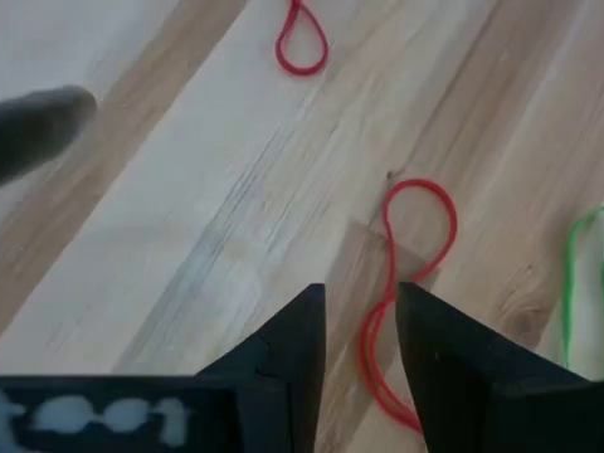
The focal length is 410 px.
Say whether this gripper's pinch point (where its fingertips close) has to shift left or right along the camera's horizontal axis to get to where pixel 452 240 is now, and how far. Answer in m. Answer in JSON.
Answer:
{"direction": "right", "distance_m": 0.042}

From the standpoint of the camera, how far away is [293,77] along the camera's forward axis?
0.177 metres

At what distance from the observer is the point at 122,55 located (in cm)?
18.4

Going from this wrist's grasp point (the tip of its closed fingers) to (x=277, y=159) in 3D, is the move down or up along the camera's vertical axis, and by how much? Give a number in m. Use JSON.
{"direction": "up", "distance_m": 0.048}

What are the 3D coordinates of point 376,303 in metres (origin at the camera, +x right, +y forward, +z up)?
(0.028, 0.152, -0.029)

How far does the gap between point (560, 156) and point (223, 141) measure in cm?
14.0

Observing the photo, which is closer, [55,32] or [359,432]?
[359,432]

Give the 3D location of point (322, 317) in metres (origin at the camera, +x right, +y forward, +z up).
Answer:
(0.005, 0.088, -0.020)

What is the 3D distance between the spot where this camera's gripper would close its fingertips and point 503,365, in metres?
0.049

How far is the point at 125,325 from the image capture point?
0.156 m

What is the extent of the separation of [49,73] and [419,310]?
0.187 m

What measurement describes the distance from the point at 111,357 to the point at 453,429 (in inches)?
5.06

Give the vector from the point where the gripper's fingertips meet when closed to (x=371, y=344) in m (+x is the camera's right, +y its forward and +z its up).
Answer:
(0.009, 0.040, -0.023)

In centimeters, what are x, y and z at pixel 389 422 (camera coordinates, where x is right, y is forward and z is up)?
(3.1, 14.2, -7.0)

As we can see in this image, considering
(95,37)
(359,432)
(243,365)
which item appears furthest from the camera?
(95,37)

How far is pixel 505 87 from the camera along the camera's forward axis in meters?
0.170

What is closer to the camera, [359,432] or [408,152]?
[359,432]

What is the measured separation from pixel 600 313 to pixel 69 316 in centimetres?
20.1

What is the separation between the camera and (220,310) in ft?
0.510

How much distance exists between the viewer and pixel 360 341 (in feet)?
0.489

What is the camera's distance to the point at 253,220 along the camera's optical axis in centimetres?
16.3

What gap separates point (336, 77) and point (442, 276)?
0.095 m

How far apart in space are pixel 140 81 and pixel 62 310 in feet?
0.325

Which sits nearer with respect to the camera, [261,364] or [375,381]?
[261,364]

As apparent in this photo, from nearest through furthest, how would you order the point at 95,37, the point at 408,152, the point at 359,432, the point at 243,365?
the point at 243,365, the point at 359,432, the point at 408,152, the point at 95,37

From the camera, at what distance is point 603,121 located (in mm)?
164

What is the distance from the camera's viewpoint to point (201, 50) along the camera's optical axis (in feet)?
0.597
